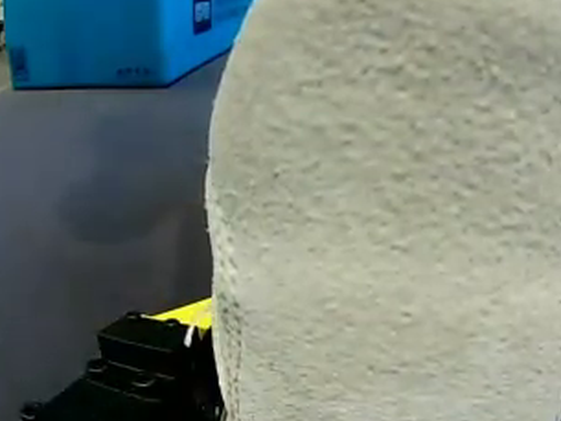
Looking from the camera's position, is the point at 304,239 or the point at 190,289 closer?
the point at 304,239

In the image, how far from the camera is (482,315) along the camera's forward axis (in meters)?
0.042

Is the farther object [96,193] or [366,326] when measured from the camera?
[96,193]

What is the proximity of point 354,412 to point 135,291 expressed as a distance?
0.435ft

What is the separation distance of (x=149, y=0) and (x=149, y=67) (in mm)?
73

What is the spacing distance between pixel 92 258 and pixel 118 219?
0.108ft

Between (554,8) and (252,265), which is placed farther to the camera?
(252,265)

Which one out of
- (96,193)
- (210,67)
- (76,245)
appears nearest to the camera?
(76,245)

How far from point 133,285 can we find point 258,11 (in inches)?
5.86

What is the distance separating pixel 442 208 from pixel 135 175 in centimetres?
23.6

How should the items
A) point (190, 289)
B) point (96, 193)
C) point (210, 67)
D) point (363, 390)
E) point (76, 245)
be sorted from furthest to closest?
1. point (210, 67)
2. point (96, 193)
3. point (76, 245)
4. point (190, 289)
5. point (363, 390)

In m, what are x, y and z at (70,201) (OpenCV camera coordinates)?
(-0.135, 0.000, 0.222)

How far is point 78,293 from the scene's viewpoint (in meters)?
0.159

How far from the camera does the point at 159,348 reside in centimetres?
7.2

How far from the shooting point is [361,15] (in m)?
0.037

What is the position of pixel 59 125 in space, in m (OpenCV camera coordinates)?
(-0.222, -0.070, 0.332)

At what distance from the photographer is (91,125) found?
1.072ft

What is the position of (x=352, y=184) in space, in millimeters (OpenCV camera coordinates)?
(8, -3, 43)

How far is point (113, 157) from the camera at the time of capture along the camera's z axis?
270mm

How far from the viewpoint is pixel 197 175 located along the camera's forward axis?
243 mm

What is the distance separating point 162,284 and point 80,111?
287 mm

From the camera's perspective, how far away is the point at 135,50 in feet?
1.282

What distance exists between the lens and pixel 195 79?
16.91 inches
